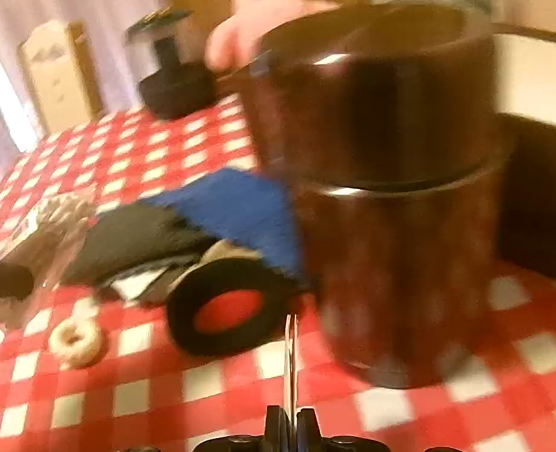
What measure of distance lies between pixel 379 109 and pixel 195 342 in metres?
0.21

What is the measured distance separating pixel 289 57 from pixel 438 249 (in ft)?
0.32

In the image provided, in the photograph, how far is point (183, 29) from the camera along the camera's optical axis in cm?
61.7

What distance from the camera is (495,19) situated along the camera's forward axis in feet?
1.78

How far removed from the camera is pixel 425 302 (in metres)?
0.20

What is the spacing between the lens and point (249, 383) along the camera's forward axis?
269 millimetres

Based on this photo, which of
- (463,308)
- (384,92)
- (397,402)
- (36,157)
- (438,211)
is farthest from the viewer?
(36,157)

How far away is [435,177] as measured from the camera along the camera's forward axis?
0.16m

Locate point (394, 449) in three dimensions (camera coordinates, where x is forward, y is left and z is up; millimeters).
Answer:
(212, -62, -116)

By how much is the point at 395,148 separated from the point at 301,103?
38mm

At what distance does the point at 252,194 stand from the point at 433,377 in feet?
0.59

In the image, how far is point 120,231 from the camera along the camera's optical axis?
1.125ft

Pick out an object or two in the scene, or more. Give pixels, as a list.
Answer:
- thin flat clear sleeve (290, 363)

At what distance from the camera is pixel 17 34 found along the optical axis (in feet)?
4.48

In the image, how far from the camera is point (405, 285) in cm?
19.4

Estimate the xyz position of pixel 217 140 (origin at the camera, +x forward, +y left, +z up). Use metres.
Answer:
(0.569, 0.076, 0.110)

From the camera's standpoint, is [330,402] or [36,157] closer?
[330,402]

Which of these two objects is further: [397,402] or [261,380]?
[261,380]
